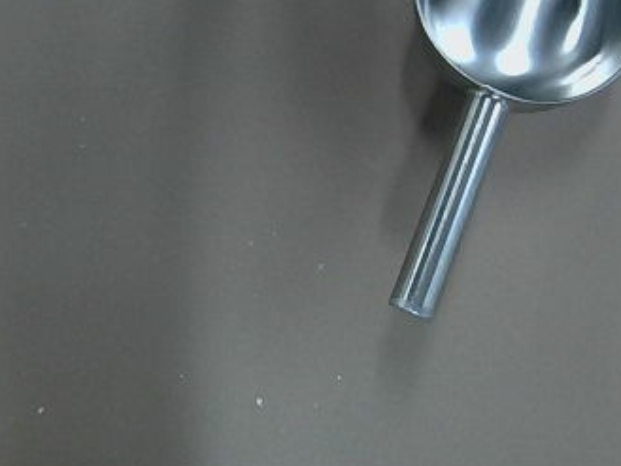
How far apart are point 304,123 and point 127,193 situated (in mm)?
87

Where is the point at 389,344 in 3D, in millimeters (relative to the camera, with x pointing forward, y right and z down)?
(400, 36, 50)

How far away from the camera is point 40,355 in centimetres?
39.4

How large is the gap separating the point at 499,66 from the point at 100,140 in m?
0.180

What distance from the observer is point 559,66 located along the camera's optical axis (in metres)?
0.371

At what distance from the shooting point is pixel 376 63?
1.302ft

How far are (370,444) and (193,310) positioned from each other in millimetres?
99

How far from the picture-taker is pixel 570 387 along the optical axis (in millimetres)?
404

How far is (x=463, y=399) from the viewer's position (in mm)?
402

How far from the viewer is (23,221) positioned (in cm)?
39.3

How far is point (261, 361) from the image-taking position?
0.398 meters

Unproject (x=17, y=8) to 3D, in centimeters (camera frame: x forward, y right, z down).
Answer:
(39.0, -13.4, -10.3)

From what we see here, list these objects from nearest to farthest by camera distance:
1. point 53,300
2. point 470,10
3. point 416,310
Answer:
point 416,310, point 470,10, point 53,300

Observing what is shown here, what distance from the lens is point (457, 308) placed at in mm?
401

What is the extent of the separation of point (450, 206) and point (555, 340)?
0.099m

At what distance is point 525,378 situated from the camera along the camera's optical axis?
40.3cm

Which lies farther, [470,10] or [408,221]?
[408,221]

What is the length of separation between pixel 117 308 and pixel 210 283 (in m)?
0.043

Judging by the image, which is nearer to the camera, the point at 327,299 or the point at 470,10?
the point at 470,10

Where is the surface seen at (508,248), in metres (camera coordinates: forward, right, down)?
(0.401, 0.090, 0.007)

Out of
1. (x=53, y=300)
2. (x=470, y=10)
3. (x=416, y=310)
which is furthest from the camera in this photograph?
(x=53, y=300)

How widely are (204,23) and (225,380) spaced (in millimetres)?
162

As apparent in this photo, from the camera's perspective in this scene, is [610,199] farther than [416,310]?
Yes
